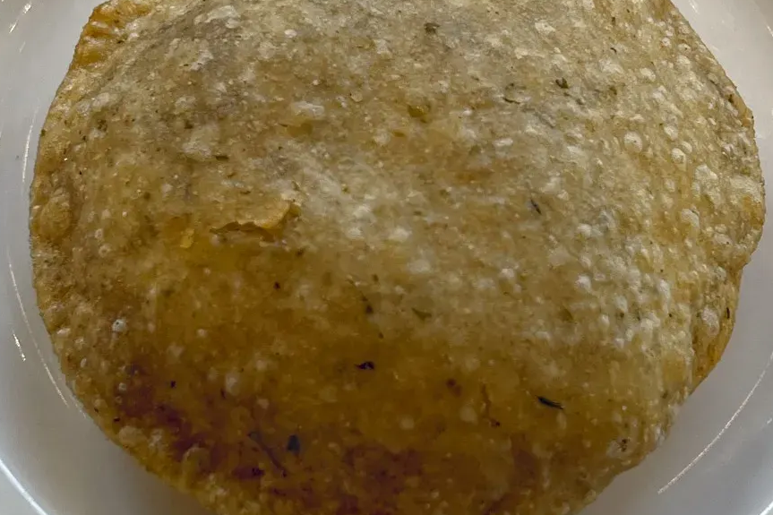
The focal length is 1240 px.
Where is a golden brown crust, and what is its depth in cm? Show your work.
Location: (391, 219)
Edge pixels: (37, 262), (757, 176)
Span in the image = sqrt((757 - 37)^2 + (262 - 176)^2) = 725 px
True span ≈ 11.5 cm
Distance from the camera = focal length * true span / span in the image = 1240 * 11.5 / 725 = 19.7 cm
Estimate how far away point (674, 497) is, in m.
0.22
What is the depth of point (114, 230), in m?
0.20
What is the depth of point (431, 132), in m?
0.20
